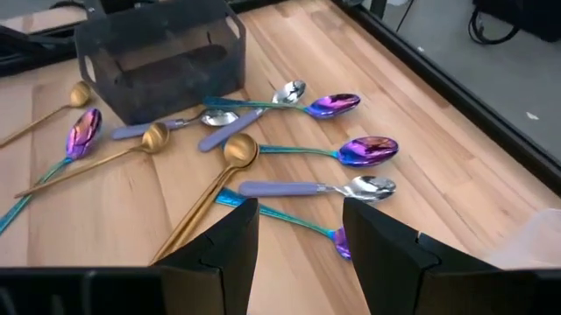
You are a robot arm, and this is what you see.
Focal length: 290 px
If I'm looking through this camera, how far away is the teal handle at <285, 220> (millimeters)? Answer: I'd say 300 mm.
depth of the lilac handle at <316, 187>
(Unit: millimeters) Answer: I'd estimate 317 mm.
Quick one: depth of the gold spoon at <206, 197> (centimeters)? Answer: The camera is 31.7 cm from the gold spoon at <206, 197>.
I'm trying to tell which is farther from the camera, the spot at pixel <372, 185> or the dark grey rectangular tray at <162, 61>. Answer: The dark grey rectangular tray at <162, 61>, it's more distant.
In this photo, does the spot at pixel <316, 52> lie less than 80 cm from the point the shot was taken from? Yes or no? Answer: yes
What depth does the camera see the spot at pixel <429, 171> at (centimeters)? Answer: 33.2 cm from the camera.
